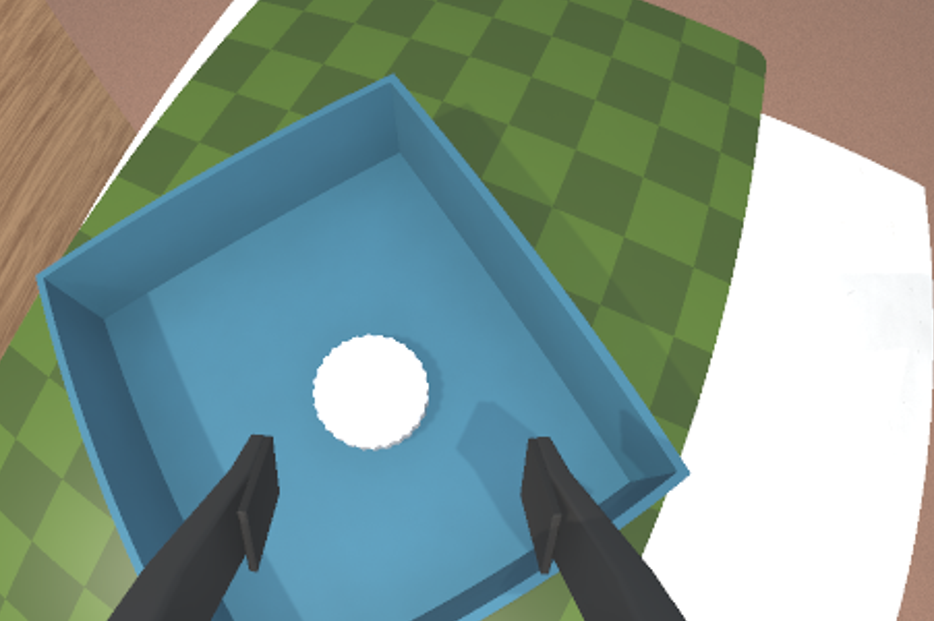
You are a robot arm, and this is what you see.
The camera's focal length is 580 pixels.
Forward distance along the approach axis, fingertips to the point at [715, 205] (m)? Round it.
Still 0.17 m.

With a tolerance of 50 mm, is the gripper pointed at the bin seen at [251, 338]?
No

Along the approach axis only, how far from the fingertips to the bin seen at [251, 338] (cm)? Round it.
Something like 13 cm.

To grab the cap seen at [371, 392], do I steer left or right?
Left, as far as I can tell.

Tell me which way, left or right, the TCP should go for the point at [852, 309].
Right, judging by the image.

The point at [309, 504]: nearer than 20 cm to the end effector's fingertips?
Yes

